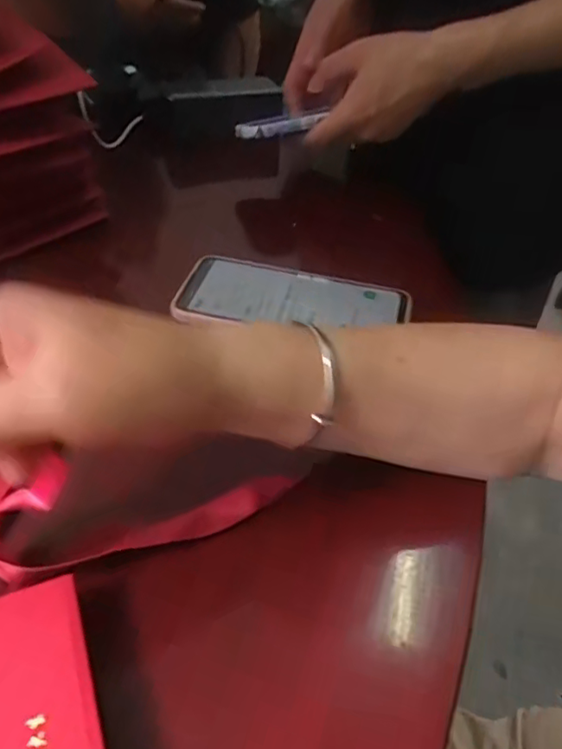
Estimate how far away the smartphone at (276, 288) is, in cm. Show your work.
Opposite edges: (178, 289), (410, 302)
Physical span across the line of sight ≈ 16.4 cm
Apparent span = √((410 − 178)² + (302 − 289)²) = 232 px
Focal length ≈ 580 px
Depth = focal length × physical span / apparent span = 580 × 16.4 / 232 = 41.0 cm
